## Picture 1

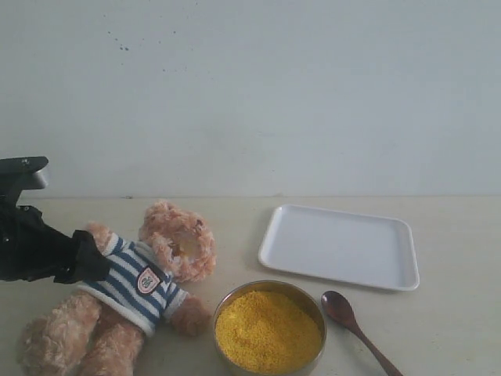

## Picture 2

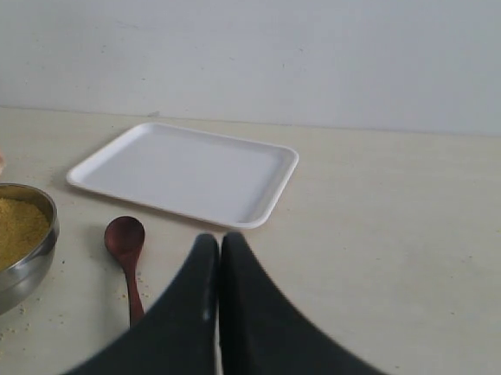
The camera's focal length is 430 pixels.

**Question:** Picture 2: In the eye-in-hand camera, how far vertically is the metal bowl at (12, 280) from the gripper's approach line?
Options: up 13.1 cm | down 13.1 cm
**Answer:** down 13.1 cm

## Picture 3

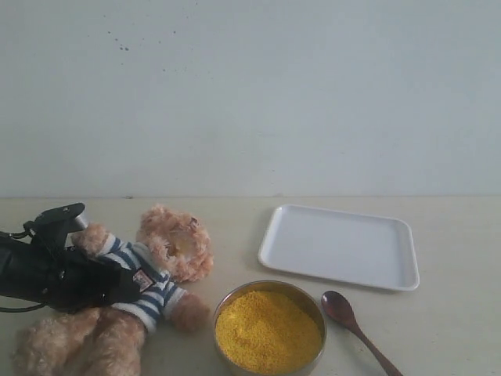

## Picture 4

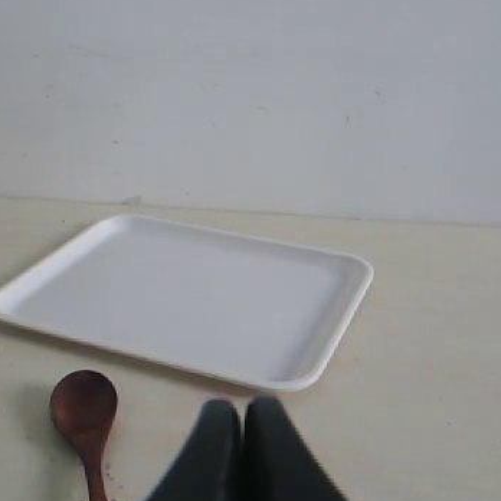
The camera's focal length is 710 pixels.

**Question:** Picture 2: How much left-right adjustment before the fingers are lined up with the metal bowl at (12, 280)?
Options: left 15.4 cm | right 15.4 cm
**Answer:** left 15.4 cm

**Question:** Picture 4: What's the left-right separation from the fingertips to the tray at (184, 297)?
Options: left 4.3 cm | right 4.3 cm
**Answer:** left 4.3 cm

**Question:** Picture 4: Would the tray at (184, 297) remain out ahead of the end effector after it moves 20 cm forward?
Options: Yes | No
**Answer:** Yes

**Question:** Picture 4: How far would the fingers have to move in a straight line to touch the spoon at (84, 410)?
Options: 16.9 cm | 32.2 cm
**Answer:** 32.2 cm

